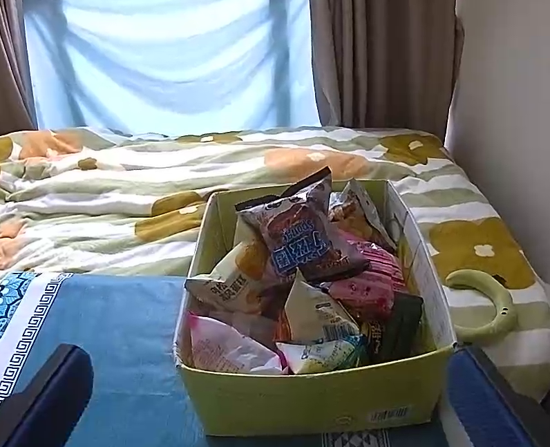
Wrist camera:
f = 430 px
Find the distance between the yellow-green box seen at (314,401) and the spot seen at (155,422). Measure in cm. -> Approx. 20.4 cm.
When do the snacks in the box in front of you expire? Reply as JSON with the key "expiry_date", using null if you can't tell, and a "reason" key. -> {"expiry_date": null, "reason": "No expiry date can be read on the packets in the photo."}
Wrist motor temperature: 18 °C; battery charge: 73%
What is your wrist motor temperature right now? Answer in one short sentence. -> My wrist motor temperature is 18 °C.
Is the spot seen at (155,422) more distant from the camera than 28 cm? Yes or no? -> Yes.
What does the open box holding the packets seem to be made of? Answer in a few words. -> Cardboard, by the look of it
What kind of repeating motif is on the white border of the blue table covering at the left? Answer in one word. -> Meander
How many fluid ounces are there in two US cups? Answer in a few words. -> 16 US fluid ounces
